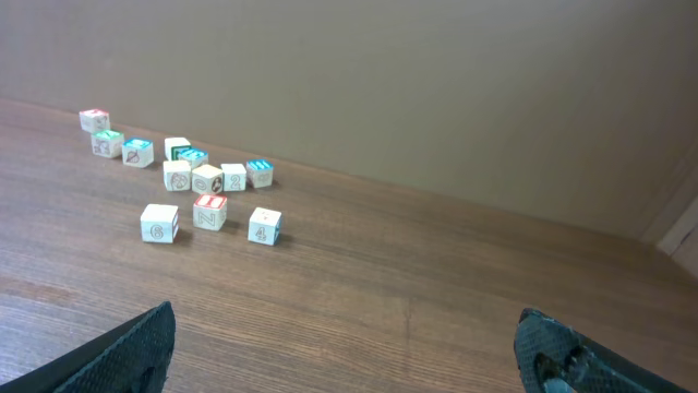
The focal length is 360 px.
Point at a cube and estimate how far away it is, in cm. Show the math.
Location: (158, 217)
Endpoints: (159, 204), (159, 241)
Size in pixels = 241 − 204 = 37 px
True size ≈ 3.9 cm
Depth = focal length × true size / size in pixels = 360 × 3.9 / 37 = 37.9 cm
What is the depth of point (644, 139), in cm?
56.4
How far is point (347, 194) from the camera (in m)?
0.559
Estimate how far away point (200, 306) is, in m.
0.312
